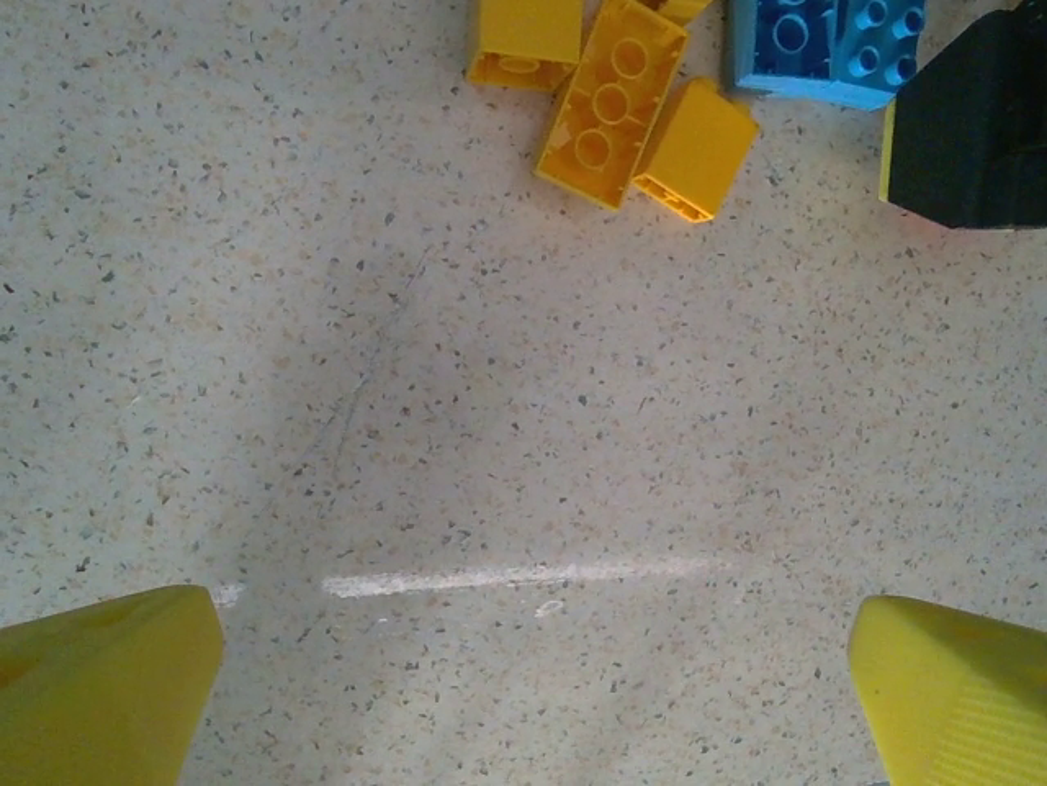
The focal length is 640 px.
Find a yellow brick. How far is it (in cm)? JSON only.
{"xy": [525, 41], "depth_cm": 19.0}
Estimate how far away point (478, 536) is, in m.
0.24
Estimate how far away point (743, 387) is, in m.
0.26
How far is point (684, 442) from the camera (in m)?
0.26
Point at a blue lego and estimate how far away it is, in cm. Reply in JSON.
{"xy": [844, 53], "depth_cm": 22.7}
